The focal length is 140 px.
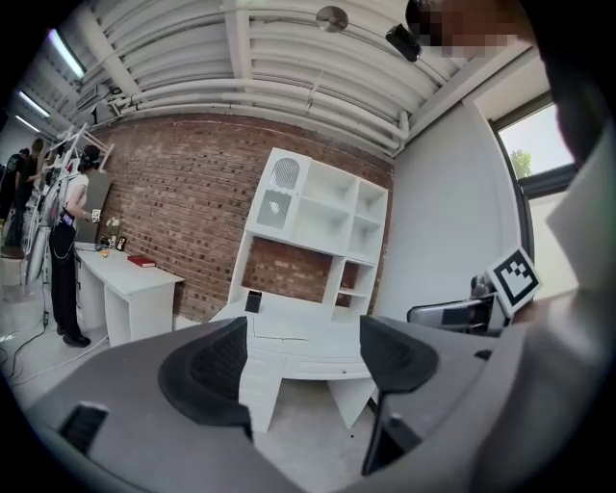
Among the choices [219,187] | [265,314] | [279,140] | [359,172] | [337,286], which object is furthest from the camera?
[359,172]

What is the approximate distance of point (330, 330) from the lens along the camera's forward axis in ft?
2.87

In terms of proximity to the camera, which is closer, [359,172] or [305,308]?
[305,308]

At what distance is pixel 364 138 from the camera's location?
1288 mm

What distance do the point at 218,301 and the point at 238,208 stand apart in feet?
2.79

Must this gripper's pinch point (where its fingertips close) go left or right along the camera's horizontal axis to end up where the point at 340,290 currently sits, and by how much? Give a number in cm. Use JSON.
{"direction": "right", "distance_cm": 23.3}

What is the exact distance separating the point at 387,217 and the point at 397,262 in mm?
525

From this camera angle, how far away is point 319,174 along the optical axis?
1.15 m

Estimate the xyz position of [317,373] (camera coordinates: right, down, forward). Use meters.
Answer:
(0.049, 0.624, 0.582)

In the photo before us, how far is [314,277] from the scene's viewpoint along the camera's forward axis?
50.70 inches

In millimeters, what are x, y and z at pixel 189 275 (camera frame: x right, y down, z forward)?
(-1063, 264, 1087)

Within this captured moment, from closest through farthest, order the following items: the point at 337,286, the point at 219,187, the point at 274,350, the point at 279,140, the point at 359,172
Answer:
1. the point at 274,350
2. the point at 337,286
3. the point at 219,187
4. the point at 279,140
5. the point at 359,172

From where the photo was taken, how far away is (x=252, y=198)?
48.33 inches

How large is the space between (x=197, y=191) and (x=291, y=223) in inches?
40.06

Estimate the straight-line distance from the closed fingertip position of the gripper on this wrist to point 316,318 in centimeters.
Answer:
106.0

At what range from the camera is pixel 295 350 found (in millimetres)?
588

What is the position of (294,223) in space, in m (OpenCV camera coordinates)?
(-0.087, -0.150, 0.948)

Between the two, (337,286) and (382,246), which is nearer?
(337,286)

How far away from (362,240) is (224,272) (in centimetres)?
127.6

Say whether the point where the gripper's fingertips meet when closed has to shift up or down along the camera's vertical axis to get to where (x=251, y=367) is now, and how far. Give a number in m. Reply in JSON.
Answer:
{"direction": "down", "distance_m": 0.497}

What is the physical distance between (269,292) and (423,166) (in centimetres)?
190.4

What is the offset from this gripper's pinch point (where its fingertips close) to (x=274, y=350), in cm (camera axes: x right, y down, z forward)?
(-15.2, 40.7, 44.9)

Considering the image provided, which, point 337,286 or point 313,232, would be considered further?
point 313,232

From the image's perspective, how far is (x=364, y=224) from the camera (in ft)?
3.94

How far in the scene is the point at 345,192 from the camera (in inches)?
49.88

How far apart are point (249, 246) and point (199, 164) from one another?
102.7 cm

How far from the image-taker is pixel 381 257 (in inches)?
56.53
